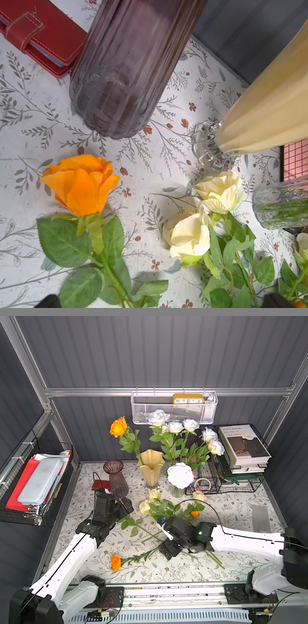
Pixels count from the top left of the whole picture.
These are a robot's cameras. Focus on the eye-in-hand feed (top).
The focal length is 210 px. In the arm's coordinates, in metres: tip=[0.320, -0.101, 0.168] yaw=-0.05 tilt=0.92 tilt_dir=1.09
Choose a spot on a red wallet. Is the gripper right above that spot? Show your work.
Red wallet: at (43, 27)
Going straight down, the gripper lands at: (91, 282)
Offset right in the image: about -0.087 m
Offset up in the image: about 0.253 m
Image right, in the arm's axes = (cos(yaw), sin(yaw)) = (cos(-0.05), sin(-0.05)) = (0.999, -0.050)
Image up, in the arm's axes = (-sin(yaw), cos(yaw)) = (0.050, 0.999)
Move = offset right * image right + offset up * image up = -0.087 * (0.999, -0.050) + 0.253 * (0.050, 0.999) = (-0.074, 0.257) m
Goal = tip + move = (0.320, -0.101) + (-0.074, 0.257) = (0.246, 0.156) m
Length of the move = sqrt((-0.074)^2 + 0.257^2) = 0.267 m
Lined up (within 0.02 m)? 0.267 >= 0.02, so no
